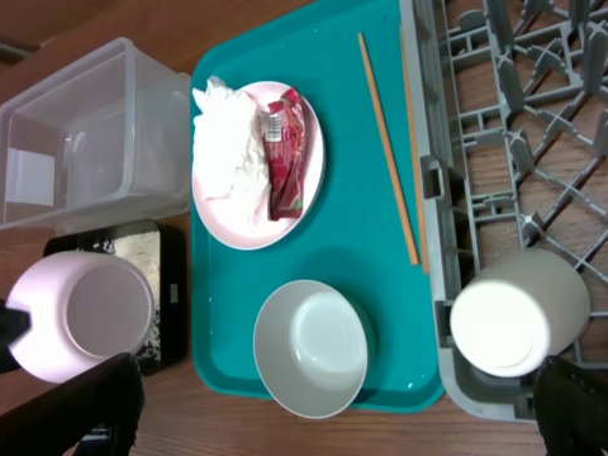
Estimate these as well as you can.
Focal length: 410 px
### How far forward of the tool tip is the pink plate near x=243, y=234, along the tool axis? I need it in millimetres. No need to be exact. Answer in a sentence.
Projected onto the approach axis, the distance from the fingertips to the pink plate comes to 348 mm.

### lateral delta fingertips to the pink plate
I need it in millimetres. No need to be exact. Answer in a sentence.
I need to move sideways to line up with the pink plate, and the move is 108 mm to the left.

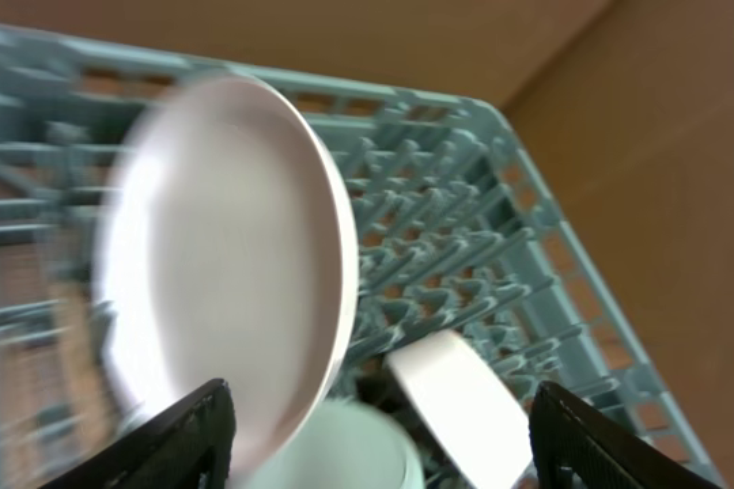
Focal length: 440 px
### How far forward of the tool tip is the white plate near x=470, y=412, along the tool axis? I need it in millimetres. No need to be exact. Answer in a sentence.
Projected onto the approach axis, the distance from the fingertips to the white plate near x=470, y=412 comes to 120 mm.

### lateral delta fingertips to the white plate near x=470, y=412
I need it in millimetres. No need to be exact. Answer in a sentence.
I need to move sideways to line up with the white plate near x=470, y=412, and the move is 52 mm to the right.

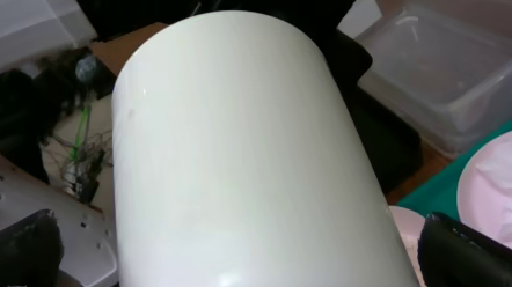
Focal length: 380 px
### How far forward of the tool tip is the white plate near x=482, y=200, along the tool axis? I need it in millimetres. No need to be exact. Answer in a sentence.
Projected onto the approach axis, the distance from the fingertips to the white plate near x=482, y=200 comes to 251 mm.

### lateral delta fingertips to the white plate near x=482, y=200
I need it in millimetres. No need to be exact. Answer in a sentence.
I need to move sideways to line up with the white plate near x=482, y=200, and the move is 264 mm to the right.

